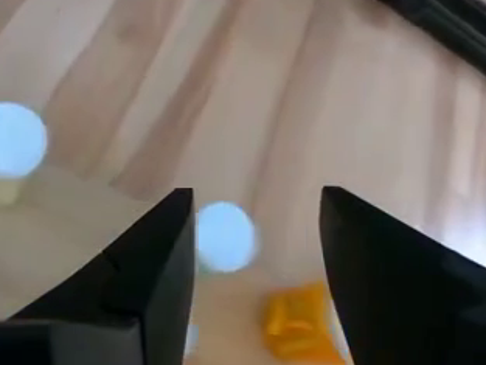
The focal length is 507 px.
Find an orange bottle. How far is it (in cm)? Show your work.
Pixel: (297, 322)
Opposite edges: (286, 288), (306, 364)
Apparent size = √((306 − 286)² + (364 − 288)²) = 79 px
Physical size ≈ 3.7 cm
Depth = focal length × physical size ÷ apparent size = 507 × 3.7 ÷ 79 = 23.7 cm
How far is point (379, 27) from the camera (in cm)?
45.7
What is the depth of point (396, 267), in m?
0.072
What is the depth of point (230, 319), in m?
0.247
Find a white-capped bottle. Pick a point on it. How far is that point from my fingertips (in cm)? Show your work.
Where the fingertips would meet: pixel (268, 213), depth ≈ 10.9 cm
White-capped bottle: pixel (224, 235), depth ≈ 19.4 cm
Ahead = object depth − fingertip depth = 19.4 − 10.9 = 8.5 cm
Right of the fingertips ≈ -0.8 cm
Down from the fingertips ≈ 2.3 cm
Total distance = √(ahead² + right² + down²) = √(8.5² + (-0.8)² + 2.3²) = 8.8 cm
